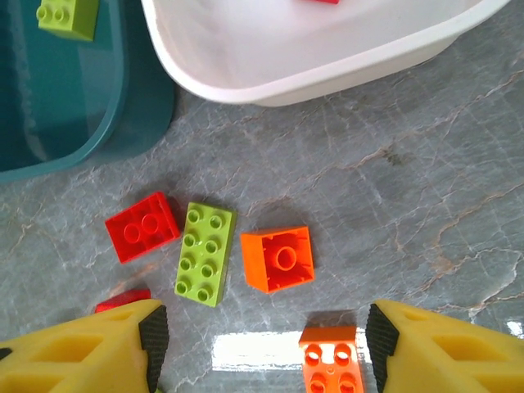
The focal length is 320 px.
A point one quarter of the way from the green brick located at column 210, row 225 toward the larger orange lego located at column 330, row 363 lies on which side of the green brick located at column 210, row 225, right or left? right
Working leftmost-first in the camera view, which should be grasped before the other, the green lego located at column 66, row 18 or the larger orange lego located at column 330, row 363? the green lego
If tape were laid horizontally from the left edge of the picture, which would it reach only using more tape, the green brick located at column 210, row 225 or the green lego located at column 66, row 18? the green brick
